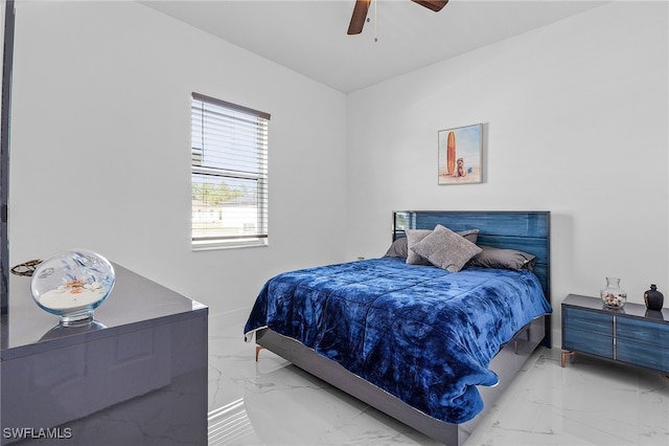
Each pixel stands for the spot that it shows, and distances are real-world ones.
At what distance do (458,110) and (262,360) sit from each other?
3131mm

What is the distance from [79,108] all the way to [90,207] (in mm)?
740

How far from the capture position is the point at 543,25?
3.03m

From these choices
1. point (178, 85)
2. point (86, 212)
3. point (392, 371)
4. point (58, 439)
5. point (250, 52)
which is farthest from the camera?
point (250, 52)

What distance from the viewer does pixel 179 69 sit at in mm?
3025

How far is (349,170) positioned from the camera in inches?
185

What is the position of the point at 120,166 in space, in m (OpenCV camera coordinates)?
(-1.72, -0.45, 2.69)

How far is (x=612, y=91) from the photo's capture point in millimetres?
2713

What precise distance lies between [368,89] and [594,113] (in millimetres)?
2550

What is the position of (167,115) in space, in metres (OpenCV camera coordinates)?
(-1.48, -0.95, 2.96)

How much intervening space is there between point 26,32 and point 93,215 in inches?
50.6

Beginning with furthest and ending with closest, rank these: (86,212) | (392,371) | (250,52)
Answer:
(250,52)
(86,212)
(392,371)

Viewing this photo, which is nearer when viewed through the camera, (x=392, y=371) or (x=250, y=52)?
(x=392, y=371)

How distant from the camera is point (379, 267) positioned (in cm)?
300

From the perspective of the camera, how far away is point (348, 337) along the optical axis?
1925mm

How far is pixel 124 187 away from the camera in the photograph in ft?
8.89

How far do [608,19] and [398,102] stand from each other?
202 centimetres

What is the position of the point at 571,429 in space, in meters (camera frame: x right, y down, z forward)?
(1.26, 1.10, 1.78)

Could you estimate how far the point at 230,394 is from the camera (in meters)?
2.15

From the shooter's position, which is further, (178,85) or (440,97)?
(440,97)

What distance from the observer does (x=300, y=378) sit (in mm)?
2369

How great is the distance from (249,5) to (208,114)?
3.39 ft

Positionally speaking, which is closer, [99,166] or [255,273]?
[99,166]
